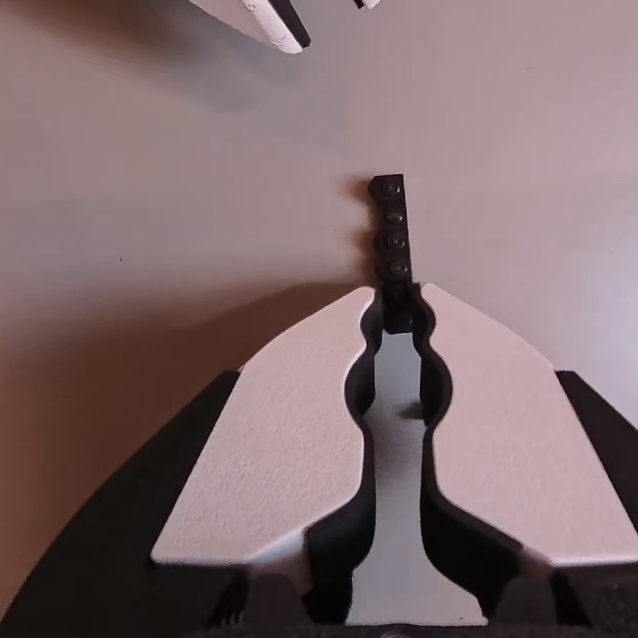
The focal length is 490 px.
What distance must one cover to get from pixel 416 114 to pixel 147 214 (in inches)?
3.65

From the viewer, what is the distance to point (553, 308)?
0.489ft

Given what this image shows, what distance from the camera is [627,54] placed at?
0.137 meters

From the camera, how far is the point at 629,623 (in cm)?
5.1

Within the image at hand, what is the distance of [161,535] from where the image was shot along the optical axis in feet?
0.231

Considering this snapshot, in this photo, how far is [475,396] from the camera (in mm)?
86

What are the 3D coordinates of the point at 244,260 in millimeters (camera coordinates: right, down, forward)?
(-21, -19, 168)

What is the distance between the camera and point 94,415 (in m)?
0.184

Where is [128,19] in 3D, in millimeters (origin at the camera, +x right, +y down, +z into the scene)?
(-56, -94, 168)

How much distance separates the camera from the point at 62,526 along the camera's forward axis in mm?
190

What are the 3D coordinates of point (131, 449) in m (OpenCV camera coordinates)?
(-0.061, 0.045, 0.182)

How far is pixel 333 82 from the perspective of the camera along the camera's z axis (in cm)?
15.7

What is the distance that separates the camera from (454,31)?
148mm
